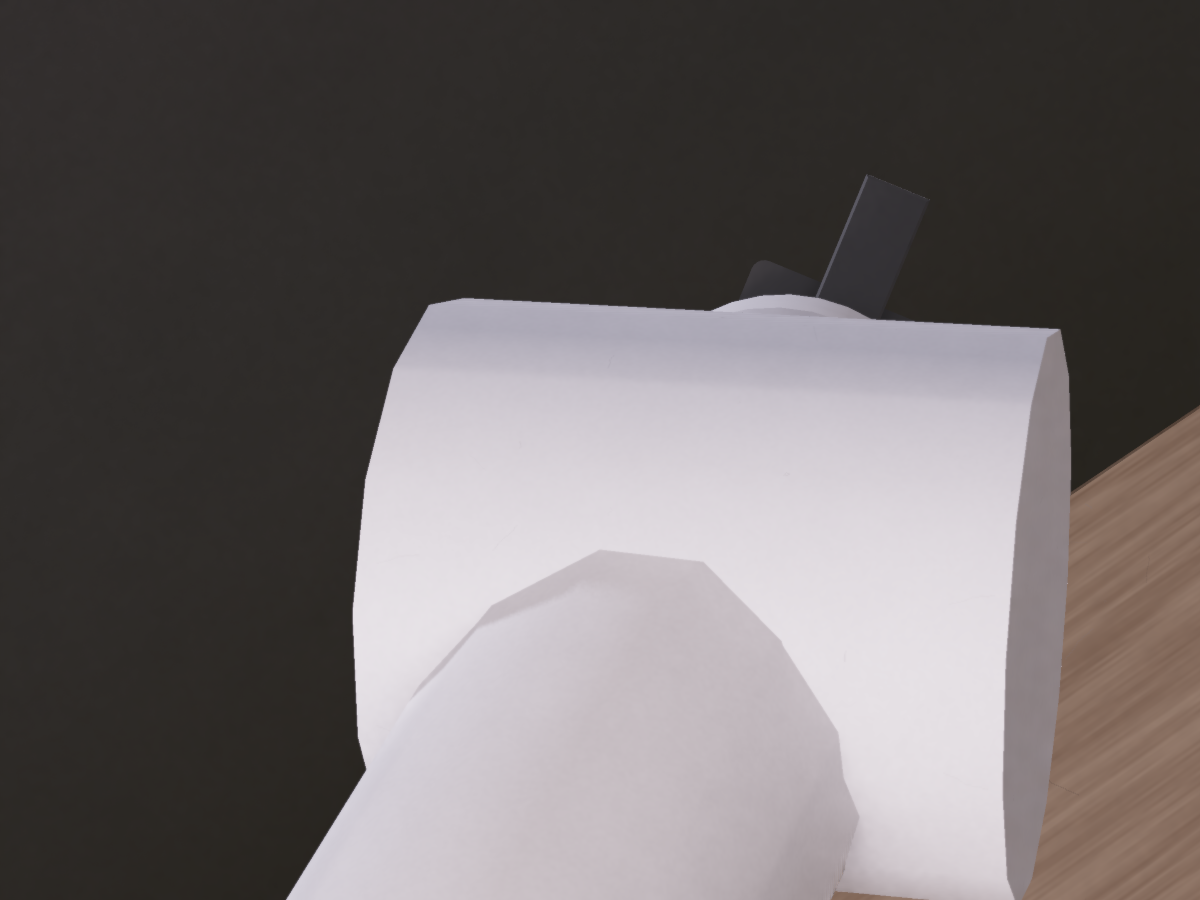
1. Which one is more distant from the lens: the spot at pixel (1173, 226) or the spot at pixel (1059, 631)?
spot at pixel (1173, 226)
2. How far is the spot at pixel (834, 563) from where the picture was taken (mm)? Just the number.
388
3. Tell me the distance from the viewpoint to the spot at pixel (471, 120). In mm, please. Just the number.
1124
